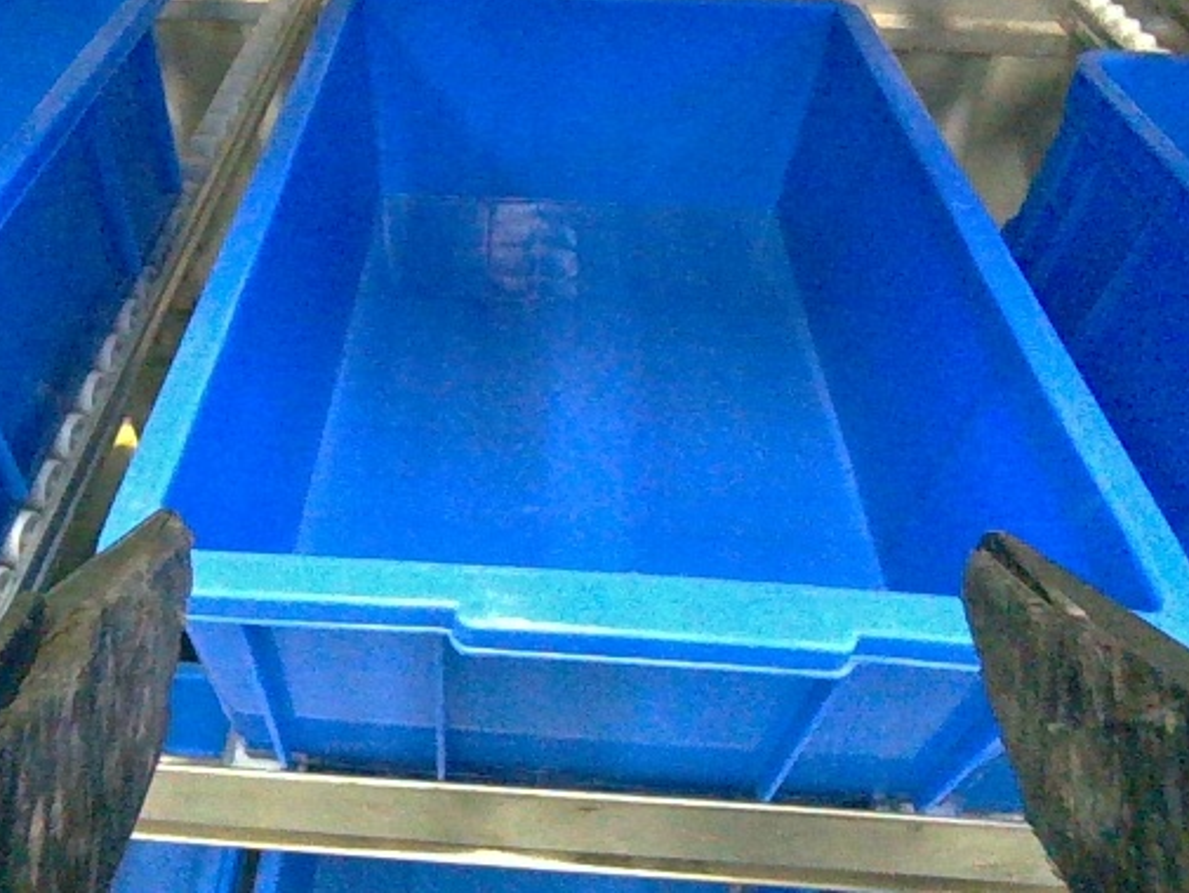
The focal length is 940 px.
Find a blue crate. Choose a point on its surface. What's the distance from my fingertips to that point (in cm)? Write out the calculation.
Where the fingertips would meet: at (563, 539), depth ~ 10.2 cm
Blue crate: at (620, 373), depth ~ 61.9 cm
Forward = object depth - fingertip depth = 61.9 - 10.2 = 51.7 cm
Right of the fingertips ~ 8.3 cm
Down from the fingertips ~ -0.1 cm
Straight-line distance = sqrt(forward**2 + right**2 + down**2) = sqrt(51.7**2 + 8.3**2 + (-0.1)**2) = 52.4 cm
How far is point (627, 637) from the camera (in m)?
0.28
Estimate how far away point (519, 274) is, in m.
0.70
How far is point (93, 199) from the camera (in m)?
0.58
